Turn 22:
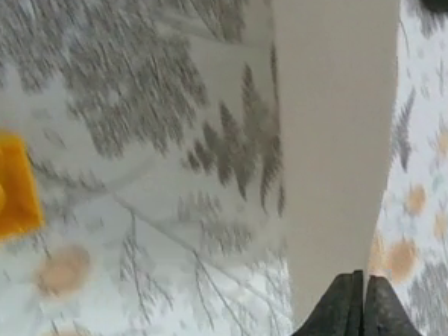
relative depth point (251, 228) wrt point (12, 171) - 9.2 cm
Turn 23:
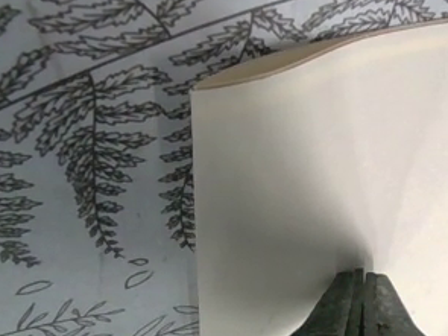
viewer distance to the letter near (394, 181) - 12.7 cm
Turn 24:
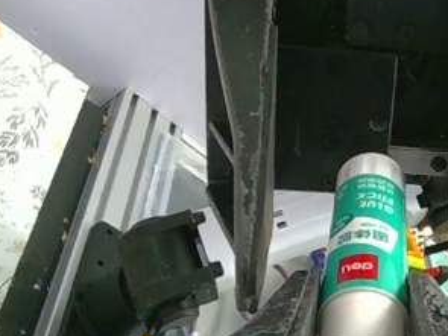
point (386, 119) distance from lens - 21.4 cm
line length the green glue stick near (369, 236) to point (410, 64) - 8.9 cm
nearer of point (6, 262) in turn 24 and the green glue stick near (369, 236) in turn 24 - The green glue stick near (369, 236) in turn 24
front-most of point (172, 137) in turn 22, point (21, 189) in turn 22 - Point (21, 189) in turn 22
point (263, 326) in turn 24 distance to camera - 10.7 cm
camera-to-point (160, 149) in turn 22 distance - 28.4 cm
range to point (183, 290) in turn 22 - 30.5 cm
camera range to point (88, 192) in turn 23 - 10.3 cm
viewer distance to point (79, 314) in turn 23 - 11.9 cm
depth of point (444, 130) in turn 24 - 21.6 cm
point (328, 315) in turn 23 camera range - 10.9 cm
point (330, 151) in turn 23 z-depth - 11.4 cm
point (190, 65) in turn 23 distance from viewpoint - 9.5 cm
